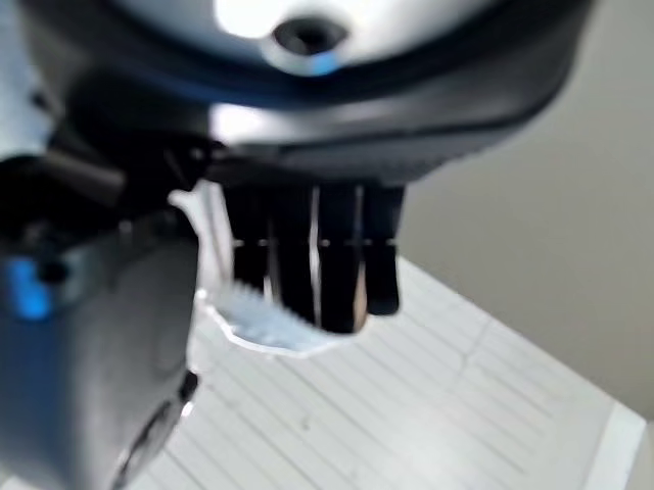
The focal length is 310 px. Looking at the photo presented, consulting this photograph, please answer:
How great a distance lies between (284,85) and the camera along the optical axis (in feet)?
0.166

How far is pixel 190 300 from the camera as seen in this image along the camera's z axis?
0.082 m

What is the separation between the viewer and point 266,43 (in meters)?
0.048

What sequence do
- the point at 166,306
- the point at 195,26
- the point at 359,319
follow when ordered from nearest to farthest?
the point at 195,26 → the point at 166,306 → the point at 359,319

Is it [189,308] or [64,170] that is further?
[189,308]

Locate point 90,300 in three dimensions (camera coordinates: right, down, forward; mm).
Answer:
(-42, 8, 55)

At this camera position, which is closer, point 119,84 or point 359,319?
point 119,84

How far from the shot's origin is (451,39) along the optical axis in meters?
0.046

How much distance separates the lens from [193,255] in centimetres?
7.9

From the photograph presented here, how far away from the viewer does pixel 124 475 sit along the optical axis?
0.249 ft

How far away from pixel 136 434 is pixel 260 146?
75mm

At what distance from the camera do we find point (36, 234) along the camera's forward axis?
0.161ft

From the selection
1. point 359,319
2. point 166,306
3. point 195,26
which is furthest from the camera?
point 359,319

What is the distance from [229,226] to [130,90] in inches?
2.44

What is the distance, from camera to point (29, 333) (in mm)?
52

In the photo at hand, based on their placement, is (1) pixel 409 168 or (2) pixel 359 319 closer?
(1) pixel 409 168

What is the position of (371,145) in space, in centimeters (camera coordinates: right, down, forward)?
(0.9, -2.2, 6.0)

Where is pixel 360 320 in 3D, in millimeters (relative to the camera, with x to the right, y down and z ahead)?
(14, 26, 123)

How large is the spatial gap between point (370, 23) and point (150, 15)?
32mm

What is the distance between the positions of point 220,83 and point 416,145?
37 mm

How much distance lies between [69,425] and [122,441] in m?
0.015

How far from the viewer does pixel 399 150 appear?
0.206ft
